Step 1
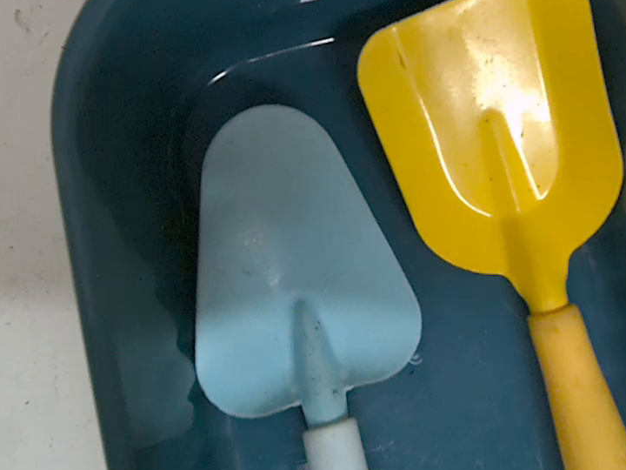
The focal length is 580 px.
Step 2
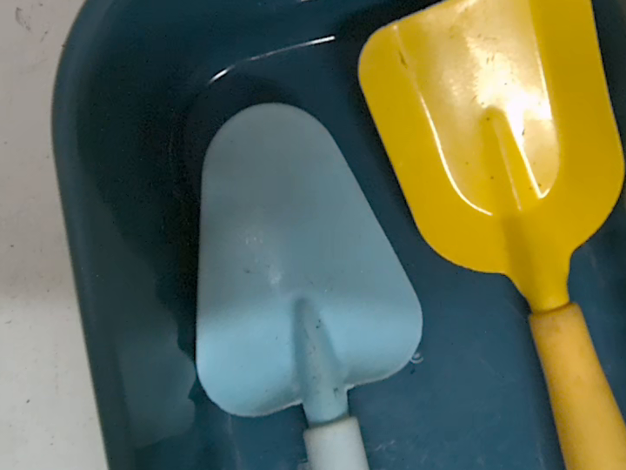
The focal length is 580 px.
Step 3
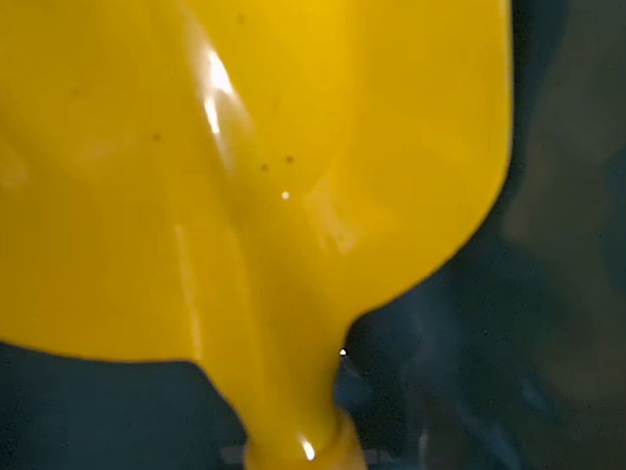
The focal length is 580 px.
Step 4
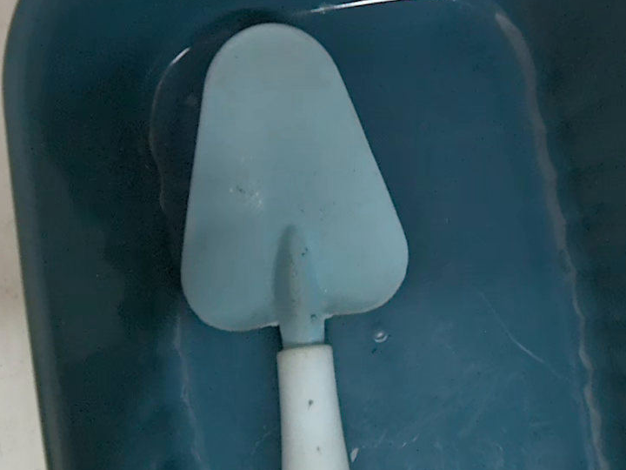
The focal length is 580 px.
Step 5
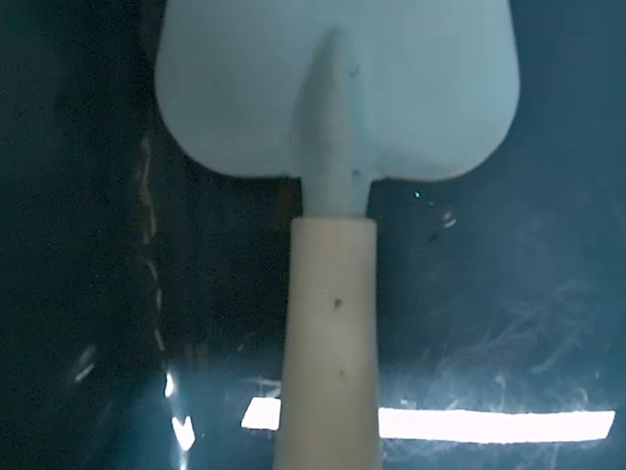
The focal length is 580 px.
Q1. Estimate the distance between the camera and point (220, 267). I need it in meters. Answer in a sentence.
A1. The z-distance from the camera to point (220, 267) is 0.14 m.

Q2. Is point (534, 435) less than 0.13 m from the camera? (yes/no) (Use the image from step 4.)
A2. no

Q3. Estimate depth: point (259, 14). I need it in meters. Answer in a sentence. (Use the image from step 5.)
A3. The depth of point (259, 14) is 0.11 m.

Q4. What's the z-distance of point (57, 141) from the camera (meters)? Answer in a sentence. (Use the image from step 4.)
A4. Point (57, 141) lies at roughly 0.15 m from the camera.

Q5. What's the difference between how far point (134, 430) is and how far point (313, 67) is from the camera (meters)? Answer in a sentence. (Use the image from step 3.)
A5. Subtracting the depth of point (313, 67) from that of point (134, 430) gives 0.02 m.

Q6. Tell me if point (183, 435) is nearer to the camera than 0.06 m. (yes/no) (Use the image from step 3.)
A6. no

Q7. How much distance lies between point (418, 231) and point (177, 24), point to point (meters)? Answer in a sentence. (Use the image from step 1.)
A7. As the crow flies, point (418, 231) to point (177, 24) is 0.10 m.

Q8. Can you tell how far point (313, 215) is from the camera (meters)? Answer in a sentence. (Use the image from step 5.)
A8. The camera is separated from point (313, 215) by 0.12 m.

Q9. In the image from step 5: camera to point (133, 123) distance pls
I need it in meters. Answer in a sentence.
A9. Judging by eye, point (133, 123) is 0.13 m from the camera.

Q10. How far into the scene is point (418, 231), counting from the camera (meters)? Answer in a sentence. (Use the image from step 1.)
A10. Seen from the camera, point (418, 231) lies at a depth of 0.20 m.

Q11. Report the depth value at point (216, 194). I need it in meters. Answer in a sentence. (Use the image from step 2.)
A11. The estimated depth of point (216, 194) from the camera is 0.19 m.

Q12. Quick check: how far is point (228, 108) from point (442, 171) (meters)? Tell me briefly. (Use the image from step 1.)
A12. Straight-line distance, point (228, 108) to point (442, 171): 0.08 m.

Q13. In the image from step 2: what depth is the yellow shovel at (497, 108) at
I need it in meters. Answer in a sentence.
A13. Judging by eye, the yellow shovel at (497, 108) is 0.18 m from the camera.

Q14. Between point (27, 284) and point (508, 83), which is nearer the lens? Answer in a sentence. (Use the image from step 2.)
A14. Measured from the camera, the closer of point (508, 83) and point (27, 284) is point (508, 83).

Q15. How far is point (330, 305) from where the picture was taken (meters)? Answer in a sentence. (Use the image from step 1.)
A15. Looking through the camera, point (330, 305) is about 0.19 m away.

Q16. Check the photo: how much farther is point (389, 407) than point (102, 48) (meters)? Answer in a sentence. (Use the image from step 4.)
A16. The offset in depth of point (389, 407) relative to point (102, 48) is 0.03 m.

